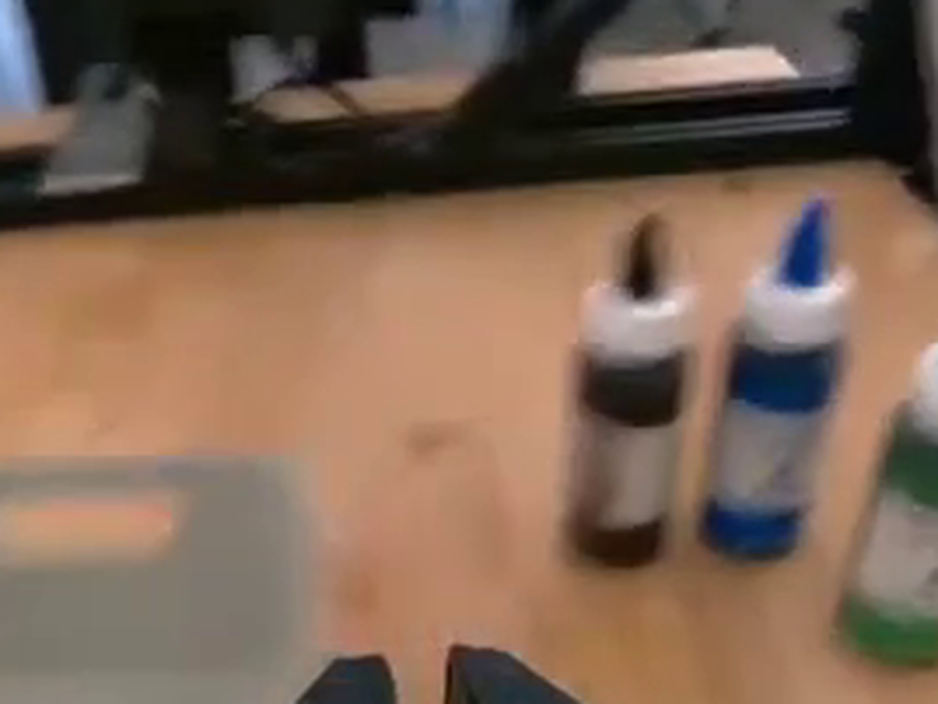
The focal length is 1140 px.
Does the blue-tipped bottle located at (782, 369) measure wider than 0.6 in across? yes
